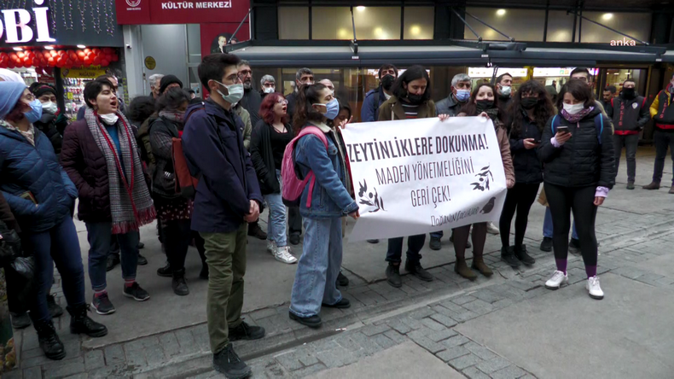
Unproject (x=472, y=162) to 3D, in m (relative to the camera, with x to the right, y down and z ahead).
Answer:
(1.35, -0.27, 4.91)

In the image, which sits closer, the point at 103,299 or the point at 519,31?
the point at 103,299

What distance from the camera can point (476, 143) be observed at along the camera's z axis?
16.2 ft

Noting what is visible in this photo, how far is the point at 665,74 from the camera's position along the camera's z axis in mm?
15406

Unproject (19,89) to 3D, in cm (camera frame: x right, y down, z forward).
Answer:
(-215, -68, 333)

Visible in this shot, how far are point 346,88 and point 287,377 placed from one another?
8.74 metres

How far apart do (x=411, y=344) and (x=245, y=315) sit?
1445 mm

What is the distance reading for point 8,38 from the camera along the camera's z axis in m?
13.6

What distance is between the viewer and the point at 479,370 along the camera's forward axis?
11.1 feet

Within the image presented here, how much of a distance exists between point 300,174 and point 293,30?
909 cm

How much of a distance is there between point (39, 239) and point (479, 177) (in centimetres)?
382

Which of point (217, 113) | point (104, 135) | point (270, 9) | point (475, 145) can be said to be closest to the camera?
point (217, 113)

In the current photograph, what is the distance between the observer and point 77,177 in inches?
161

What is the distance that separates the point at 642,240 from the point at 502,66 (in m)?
5.88

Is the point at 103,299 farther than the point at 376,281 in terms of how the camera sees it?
No

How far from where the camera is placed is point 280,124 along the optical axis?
5867 millimetres

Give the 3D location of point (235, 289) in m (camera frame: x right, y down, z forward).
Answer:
(-0.75, 0.74, 3.62)

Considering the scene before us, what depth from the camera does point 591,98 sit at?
4.64m

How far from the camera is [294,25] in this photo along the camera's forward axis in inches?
479

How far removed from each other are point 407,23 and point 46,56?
10.1 meters

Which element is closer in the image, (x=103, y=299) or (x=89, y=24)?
(x=103, y=299)

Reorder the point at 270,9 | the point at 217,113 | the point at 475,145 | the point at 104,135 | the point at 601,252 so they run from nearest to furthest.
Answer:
the point at 217,113 < the point at 104,135 < the point at 475,145 < the point at 601,252 < the point at 270,9

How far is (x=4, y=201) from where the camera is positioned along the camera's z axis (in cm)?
306
